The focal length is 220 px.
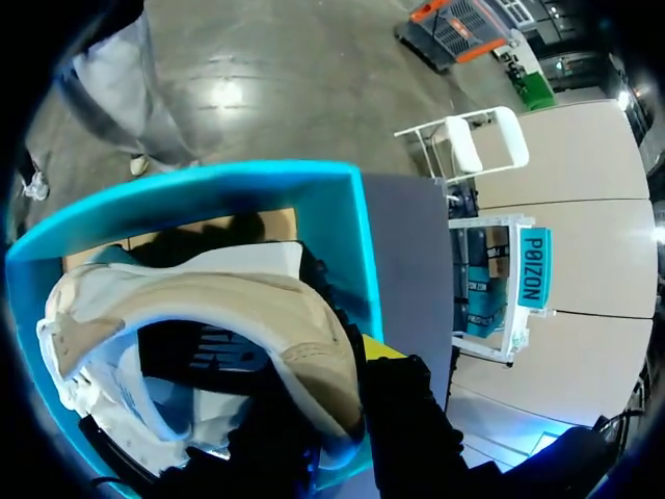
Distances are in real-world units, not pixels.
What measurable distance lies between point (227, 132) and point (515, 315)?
5.792 feet

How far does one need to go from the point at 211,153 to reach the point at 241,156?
15.9cm

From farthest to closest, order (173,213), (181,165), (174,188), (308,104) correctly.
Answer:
(308,104), (181,165), (173,213), (174,188)

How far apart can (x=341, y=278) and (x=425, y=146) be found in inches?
70.21

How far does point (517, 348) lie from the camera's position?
0.888 meters

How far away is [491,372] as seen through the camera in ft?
4.162

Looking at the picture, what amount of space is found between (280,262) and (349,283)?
67 millimetres

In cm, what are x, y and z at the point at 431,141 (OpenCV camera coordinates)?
(72.9, -98.1, 160.5)

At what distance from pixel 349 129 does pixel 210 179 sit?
1.335 m

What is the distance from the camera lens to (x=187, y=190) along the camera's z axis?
0.102 m

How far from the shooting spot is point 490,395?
1.241 metres

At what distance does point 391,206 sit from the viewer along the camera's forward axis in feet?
1.105

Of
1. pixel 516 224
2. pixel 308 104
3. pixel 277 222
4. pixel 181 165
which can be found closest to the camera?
pixel 277 222

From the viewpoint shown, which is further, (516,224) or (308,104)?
(308,104)

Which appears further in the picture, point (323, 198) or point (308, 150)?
point (308, 150)

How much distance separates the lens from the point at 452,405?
1.583 m

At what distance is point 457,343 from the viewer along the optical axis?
1.203m

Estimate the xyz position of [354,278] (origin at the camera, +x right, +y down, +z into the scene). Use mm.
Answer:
(6, 16, 158)

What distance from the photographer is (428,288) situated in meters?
0.389

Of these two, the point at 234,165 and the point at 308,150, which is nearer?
the point at 234,165

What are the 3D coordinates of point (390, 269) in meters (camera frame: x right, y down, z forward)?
(0.067, 0.022, 0.338)

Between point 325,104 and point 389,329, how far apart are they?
1.318 metres

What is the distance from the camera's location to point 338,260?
174mm
